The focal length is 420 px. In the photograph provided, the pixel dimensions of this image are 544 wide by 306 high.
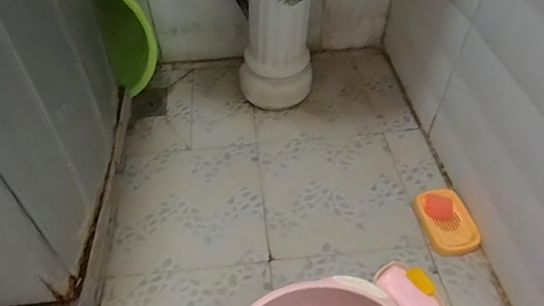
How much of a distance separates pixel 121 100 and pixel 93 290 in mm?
427

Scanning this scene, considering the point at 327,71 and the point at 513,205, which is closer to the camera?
the point at 513,205

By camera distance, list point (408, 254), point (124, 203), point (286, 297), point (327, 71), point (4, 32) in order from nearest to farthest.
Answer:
point (4, 32), point (286, 297), point (408, 254), point (124, 203), point (327, 71)

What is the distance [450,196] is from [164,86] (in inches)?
29.21

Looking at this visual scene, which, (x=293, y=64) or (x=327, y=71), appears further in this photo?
(x=327, y=71)

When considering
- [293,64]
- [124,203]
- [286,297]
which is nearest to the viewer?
[286,297]

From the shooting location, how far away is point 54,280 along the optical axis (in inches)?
23.44

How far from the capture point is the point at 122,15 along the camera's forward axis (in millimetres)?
1045

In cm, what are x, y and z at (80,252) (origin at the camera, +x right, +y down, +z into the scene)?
(-30.8, 16.1, 67.4)

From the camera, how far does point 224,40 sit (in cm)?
110.6

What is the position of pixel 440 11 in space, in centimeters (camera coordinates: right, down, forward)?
(33.4, -28.1, 82.9)

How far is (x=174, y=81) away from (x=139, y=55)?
4.35 inches

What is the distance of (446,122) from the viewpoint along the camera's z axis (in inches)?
33.53

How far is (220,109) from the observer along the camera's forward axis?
3.384 ft

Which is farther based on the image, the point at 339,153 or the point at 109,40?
the point at 109,40

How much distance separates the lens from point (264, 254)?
0.782m

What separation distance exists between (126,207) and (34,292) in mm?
288

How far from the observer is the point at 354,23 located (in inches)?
43.15

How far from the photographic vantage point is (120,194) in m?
0.869

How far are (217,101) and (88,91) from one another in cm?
37.7

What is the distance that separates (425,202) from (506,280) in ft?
0.633

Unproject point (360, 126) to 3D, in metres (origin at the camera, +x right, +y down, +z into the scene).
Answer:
(0.209, -0.062, 0.989)

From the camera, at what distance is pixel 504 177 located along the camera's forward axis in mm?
680
